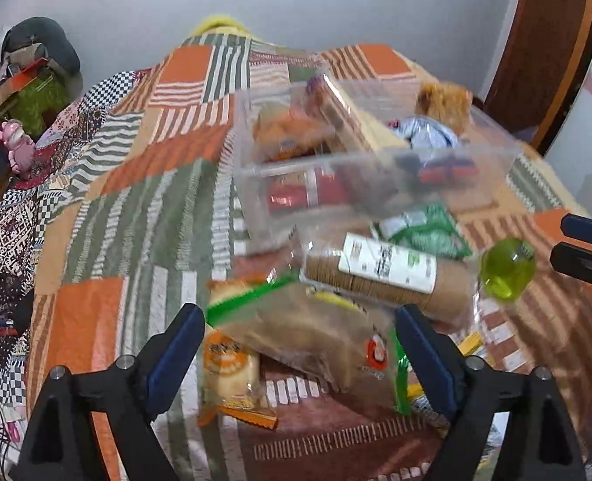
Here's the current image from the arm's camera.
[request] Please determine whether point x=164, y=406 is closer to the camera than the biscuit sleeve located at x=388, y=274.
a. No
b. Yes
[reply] b
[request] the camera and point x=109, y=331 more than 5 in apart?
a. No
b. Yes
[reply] b
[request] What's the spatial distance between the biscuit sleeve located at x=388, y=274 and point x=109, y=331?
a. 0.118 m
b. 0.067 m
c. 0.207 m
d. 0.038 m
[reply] c
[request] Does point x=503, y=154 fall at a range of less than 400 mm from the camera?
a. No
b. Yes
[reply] b
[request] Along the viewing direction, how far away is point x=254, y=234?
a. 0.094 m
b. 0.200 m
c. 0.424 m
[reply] b
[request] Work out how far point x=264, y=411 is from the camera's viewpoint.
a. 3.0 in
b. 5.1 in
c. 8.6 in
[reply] b
